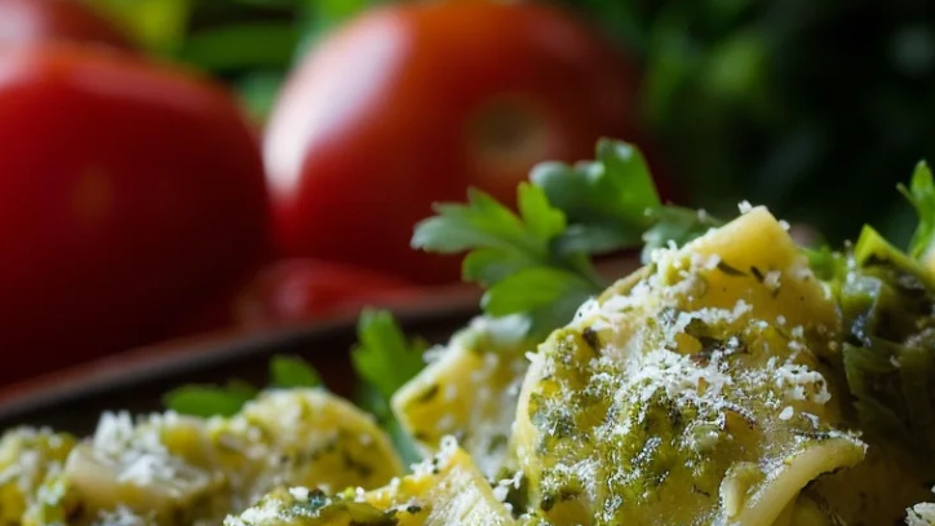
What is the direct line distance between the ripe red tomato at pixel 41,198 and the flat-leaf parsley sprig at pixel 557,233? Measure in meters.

Just about 0.154 m.

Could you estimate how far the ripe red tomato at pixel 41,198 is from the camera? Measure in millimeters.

The ripe red tomato at pixel 41,198 sits about 428 mm away.

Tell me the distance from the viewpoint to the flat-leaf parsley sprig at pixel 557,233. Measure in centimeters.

Roughly 29.5 cm.

